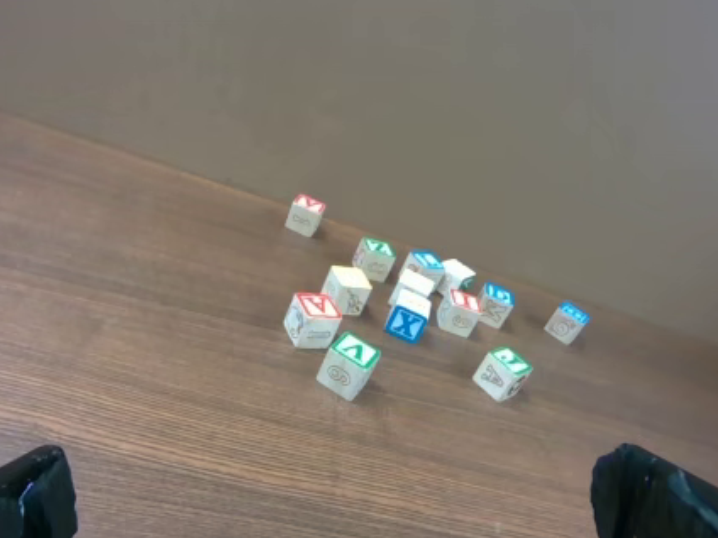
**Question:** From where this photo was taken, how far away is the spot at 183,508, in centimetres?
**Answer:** 26.4 centimetres.

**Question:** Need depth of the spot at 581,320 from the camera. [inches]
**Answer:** 22.6 inches.

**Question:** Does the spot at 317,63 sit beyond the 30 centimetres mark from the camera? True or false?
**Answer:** True.

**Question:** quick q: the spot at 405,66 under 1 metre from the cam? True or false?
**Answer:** True.

